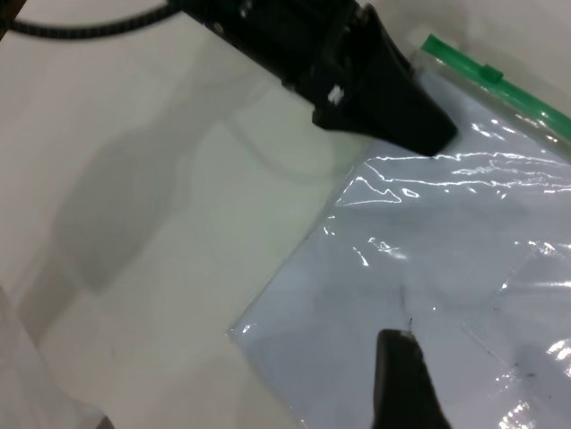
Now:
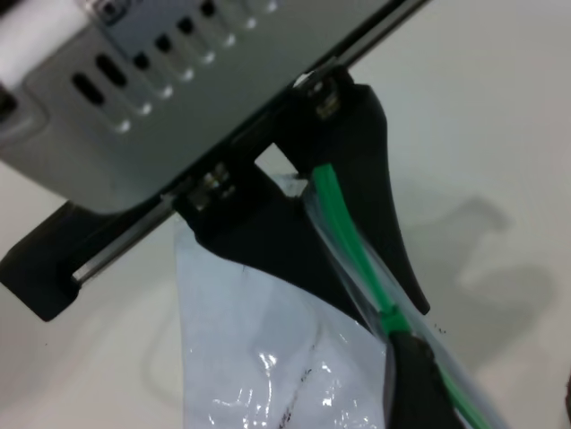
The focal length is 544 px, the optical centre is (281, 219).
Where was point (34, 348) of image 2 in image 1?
[138, 276]
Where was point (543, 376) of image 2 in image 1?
out of view
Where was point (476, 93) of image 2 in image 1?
out of view
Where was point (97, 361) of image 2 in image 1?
[195, 273]
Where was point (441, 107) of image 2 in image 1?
out of view
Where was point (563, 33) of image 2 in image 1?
out of view
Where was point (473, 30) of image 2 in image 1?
out of view
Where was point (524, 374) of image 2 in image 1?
out of view
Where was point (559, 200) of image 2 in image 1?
out of view
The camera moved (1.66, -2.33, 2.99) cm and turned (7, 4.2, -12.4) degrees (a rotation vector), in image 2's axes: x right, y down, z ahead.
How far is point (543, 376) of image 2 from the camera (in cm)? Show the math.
In image 1: out of view, so can't triangulate
Depth by eye ≈ 26.9 cm
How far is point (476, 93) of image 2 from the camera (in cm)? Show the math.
In image 1: out of view, so can't triangulate
Depth by eye ≈ 35.1 cm
